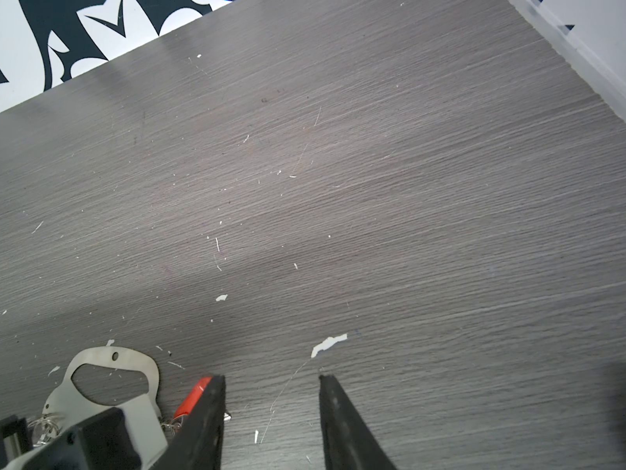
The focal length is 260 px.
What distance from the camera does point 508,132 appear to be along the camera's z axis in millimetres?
276

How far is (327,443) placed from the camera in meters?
0.08

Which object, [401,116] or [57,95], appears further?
[57,95]

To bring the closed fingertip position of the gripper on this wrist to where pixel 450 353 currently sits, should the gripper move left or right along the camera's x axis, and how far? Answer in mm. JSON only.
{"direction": "right", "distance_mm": 117}

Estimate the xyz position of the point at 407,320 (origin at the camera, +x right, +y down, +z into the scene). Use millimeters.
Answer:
(74, 65, 226)

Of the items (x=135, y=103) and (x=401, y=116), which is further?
(x=135, y=103)

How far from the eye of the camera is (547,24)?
0.32 m

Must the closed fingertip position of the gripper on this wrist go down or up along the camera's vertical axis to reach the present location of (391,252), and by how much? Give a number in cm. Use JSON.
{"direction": "up", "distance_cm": 3.6}

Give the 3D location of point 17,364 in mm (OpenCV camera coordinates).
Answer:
(-353, 145, 260)

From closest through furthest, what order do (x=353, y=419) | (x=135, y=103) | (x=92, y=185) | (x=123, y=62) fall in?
(x=353, y=419) → (x=92, y=185) → (x=135, y=103) → (x=123, y=62)

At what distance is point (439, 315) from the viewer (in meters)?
0.23

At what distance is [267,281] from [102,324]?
0.650 feet

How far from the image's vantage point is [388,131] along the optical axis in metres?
0.30

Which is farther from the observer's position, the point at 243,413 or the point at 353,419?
the point at 243,413

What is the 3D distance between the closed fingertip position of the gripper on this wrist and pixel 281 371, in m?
0.14

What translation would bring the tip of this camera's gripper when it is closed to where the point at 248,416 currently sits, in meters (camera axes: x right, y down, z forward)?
(-0.040, 0.092, 0.121)

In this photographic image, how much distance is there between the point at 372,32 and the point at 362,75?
2.89 inches

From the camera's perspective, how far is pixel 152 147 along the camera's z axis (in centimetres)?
35.3

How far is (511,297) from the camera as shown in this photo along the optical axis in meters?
0.22

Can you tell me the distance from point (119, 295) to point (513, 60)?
0.49m

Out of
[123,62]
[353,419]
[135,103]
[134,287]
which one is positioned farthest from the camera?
[123,62]

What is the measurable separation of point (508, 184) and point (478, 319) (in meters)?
0.12

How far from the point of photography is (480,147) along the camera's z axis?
0.900 feet

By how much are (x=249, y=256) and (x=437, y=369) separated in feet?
0.60

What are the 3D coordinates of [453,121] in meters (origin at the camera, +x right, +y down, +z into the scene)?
(0.137, -0.107, 0.290)

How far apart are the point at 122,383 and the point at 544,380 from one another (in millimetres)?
351

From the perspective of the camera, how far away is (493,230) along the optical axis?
24.4 cm
